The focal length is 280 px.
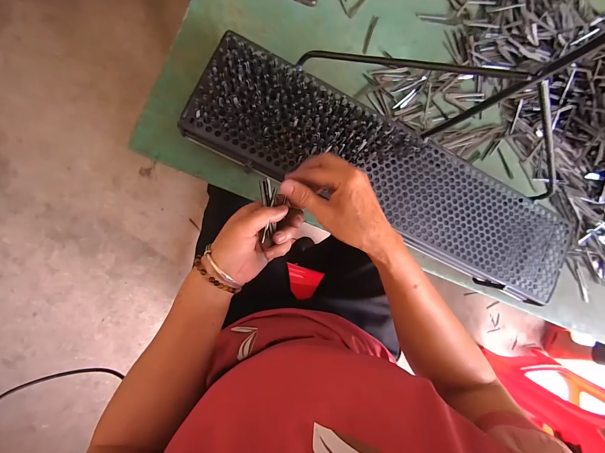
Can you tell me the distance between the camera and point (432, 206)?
16.01 inches

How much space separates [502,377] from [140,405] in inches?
50.21

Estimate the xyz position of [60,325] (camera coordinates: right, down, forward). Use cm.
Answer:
(-80.1, 32.9, 92.4)

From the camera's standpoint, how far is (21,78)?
909 millimetres

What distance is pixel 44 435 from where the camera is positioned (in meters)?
0.92

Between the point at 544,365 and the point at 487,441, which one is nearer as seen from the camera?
the point at 487,441

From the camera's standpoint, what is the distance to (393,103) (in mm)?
470

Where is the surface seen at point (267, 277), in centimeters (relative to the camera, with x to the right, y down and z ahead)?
(-6.5, 9.6, 52.1)

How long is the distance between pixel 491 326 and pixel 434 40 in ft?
4.00

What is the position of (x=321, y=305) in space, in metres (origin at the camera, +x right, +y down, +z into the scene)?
(0.034, 0.142, 0.502)

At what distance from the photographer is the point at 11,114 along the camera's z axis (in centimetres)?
88.3

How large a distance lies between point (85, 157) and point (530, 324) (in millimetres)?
1928

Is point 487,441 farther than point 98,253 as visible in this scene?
No

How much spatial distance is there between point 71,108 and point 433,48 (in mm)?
1048

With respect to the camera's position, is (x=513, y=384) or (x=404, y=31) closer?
(x=404, y=31)

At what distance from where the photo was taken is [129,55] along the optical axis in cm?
93.9

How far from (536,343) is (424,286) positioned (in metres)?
1.45

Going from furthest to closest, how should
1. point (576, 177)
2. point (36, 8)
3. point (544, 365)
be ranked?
point (544, 365) → point (36, 8) → point (576, 177)

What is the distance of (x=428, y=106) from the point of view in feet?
1.55

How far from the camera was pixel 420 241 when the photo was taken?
405 mm

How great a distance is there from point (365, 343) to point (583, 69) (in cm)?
63.3

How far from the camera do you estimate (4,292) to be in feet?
2.93

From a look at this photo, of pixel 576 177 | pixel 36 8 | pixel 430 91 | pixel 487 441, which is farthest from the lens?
pixel 36 8
